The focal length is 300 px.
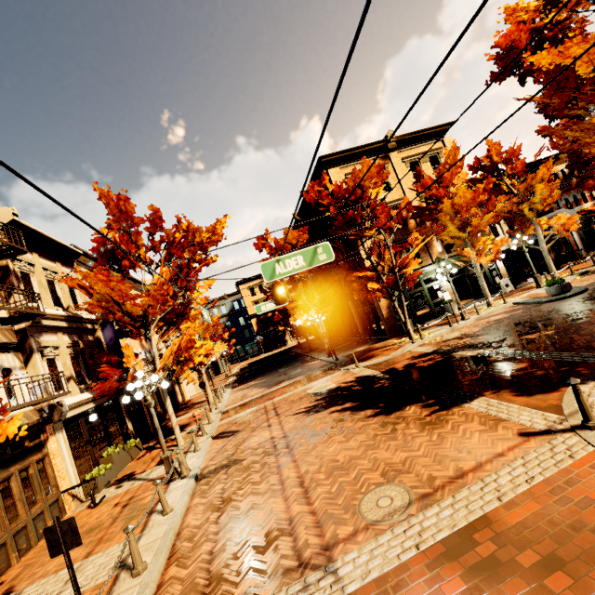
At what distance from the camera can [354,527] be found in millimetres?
4938

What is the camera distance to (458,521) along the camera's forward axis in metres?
4.30

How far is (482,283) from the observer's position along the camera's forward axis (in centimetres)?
1889

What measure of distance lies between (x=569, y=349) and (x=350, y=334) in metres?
21.7

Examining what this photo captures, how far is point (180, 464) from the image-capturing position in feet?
31.2

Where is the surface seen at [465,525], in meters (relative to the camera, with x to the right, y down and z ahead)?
(2.36, 3.21, 4.19)

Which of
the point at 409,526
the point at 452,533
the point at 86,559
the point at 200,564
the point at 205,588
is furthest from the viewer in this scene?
the point at 86,559

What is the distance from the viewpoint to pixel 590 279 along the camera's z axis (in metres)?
16.7

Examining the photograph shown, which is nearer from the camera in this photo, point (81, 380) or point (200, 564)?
point (200, 564)

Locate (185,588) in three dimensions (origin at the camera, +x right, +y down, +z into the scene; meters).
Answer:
(-1.88, 4.88, 4.98)

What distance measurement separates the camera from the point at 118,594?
17.2ft

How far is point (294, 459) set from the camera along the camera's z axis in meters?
8.21

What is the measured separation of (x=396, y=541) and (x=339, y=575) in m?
0.94

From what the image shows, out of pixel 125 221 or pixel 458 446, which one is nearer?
pixel 458 446

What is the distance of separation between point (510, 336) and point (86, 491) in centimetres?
1655

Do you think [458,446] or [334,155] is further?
[334,155]

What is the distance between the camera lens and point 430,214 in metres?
20.0

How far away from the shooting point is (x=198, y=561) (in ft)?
18.2

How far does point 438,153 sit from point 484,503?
2561 centimetres

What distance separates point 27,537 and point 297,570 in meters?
9.16

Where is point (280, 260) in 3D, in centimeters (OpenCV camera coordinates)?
(-39, -83, 673)

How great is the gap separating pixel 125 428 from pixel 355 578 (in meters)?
15.3

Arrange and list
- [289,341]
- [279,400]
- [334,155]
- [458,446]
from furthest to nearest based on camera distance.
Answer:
[289,341]
[334,155]
[279,400]
[458,446]
